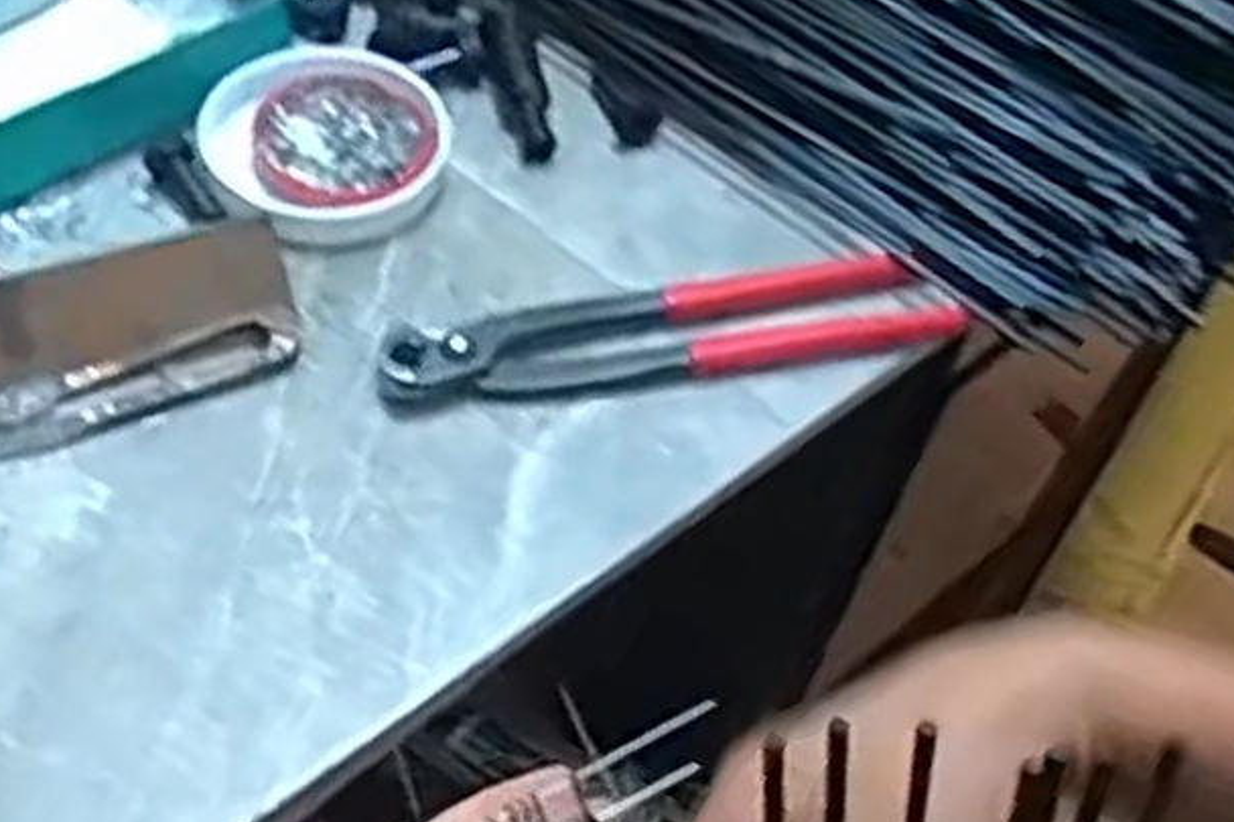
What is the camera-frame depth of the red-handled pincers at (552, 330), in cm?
52.5
